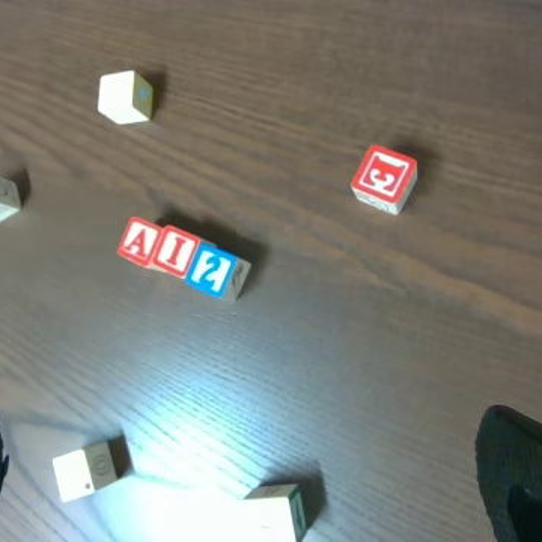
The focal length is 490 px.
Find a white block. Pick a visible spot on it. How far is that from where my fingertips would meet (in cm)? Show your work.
Where the fingertips would meet: at (230, 448), depth: about 9.5 cm
White block: at (83, 467), depth: about 34.7 cm
Ahead = object depth - fingertip depth = 34.7 - 9.5 = 25.2 cm
Right of the fingertips: about -10.6 cm
Down from the fingertips: about 10.7 cm
Total distance = sqrt(ahead^2 + right^2 + down^2) = sqrt(25.2^2 + (-10.6)^2 + 10.7^2) = 29.4 cm
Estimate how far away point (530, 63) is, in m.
0.30
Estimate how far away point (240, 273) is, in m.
0.34
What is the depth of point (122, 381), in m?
0.38
